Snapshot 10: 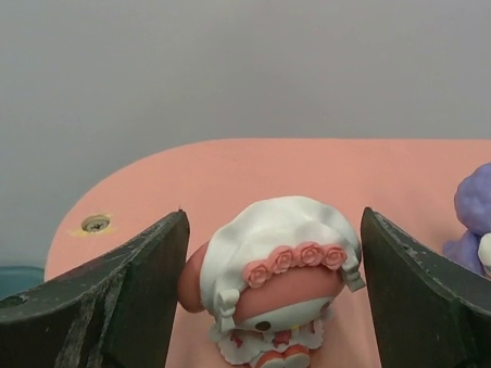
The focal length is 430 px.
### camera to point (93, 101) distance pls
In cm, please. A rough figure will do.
50

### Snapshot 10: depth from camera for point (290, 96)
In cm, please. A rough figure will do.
50

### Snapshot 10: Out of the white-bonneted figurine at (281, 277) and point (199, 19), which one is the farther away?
point (199, 19)

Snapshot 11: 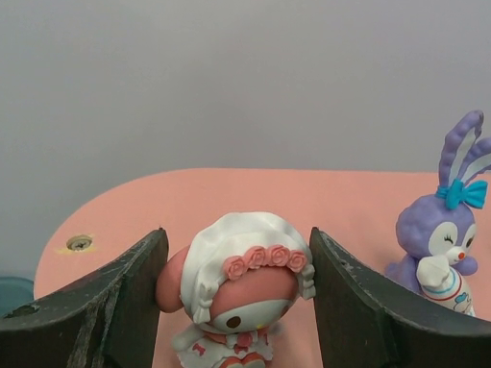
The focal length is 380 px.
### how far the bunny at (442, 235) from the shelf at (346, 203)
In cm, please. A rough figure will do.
10

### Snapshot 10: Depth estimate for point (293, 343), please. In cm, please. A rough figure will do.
14

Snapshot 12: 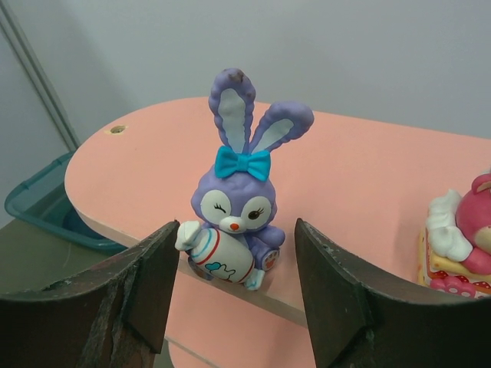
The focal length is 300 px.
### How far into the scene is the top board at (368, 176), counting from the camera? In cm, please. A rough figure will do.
20

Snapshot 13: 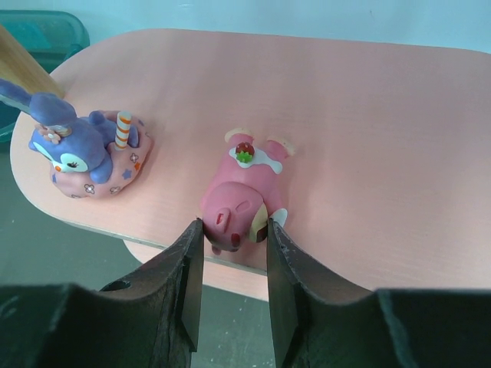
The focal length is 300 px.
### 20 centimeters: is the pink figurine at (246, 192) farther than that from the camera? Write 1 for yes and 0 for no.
0

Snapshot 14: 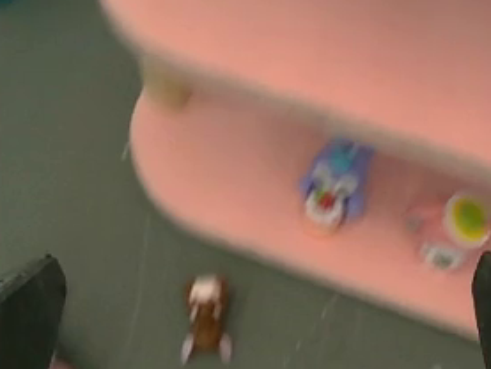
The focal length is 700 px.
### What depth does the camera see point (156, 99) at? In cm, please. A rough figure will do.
51

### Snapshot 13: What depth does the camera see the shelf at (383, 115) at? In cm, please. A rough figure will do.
19

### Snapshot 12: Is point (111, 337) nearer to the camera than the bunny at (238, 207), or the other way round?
point (111, 337)

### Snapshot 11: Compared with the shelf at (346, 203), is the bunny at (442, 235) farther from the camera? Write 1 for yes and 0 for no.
0

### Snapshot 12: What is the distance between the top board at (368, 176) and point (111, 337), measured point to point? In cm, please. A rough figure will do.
17

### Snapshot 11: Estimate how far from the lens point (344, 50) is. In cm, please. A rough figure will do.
47

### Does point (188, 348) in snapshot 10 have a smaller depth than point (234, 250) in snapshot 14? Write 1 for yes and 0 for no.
1

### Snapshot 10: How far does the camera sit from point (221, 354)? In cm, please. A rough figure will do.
15

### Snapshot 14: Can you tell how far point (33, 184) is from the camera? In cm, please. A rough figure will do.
52

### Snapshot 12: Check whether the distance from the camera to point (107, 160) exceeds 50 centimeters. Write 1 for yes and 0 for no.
0

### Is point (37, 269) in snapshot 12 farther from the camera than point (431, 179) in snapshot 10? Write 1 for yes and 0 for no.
1

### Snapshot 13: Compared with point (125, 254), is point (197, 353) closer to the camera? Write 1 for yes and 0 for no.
1

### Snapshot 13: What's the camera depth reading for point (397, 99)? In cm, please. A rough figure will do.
19

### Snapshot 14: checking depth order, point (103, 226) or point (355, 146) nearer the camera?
point (355, 146)

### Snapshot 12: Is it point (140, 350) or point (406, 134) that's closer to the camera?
point (140, 350)

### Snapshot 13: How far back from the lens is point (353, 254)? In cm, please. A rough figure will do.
15

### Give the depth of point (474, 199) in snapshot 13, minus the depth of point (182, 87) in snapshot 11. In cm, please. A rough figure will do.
-32

